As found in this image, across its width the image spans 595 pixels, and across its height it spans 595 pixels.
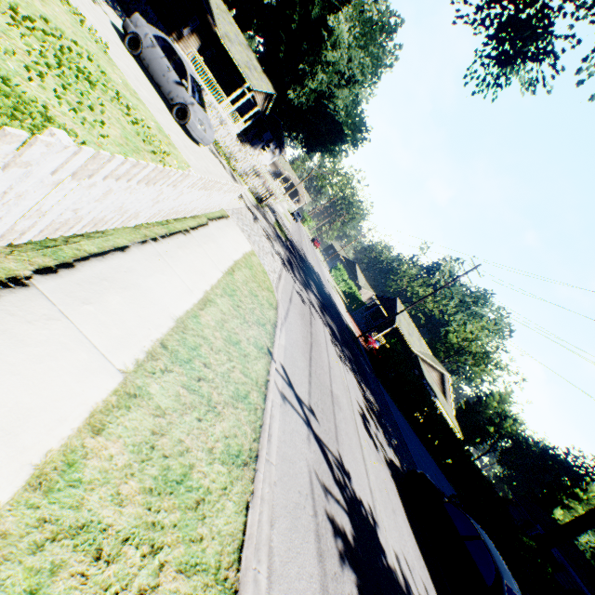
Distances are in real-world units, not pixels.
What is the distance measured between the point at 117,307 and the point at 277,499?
3.14m

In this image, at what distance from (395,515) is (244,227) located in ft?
34.3

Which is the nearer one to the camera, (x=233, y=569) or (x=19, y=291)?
(x=19, y=291)

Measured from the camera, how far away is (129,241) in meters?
4.09

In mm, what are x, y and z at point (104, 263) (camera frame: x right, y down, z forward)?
(-2210, -389, 3408)

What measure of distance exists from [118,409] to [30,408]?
25.2 inches

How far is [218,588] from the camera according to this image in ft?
7.89

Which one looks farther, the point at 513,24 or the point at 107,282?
the point at 513,24

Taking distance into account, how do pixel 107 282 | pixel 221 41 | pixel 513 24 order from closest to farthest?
pixel 107 282 < pixel 513 24 < pixel 221 41

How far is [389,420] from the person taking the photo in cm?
1631

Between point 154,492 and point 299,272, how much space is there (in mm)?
16906

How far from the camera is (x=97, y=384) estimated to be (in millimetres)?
2490

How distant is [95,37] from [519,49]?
15.9 m

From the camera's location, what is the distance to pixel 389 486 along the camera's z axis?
895 centimetres

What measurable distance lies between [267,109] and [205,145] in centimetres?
2693

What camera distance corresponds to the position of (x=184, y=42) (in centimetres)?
2489

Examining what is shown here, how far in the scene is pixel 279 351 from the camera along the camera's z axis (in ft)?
23.8

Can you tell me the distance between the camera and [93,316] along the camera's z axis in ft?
9.36

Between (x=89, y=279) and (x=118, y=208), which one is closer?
(x=89, y=279)

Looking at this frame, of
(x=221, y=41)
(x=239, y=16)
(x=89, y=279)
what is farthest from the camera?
(x=239, y=16)

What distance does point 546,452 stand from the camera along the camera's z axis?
64188 mm

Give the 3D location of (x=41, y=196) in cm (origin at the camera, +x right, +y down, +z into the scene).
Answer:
(-188, -74, 219)

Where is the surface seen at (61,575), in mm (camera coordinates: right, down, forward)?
(-1310, 1547, 1653)
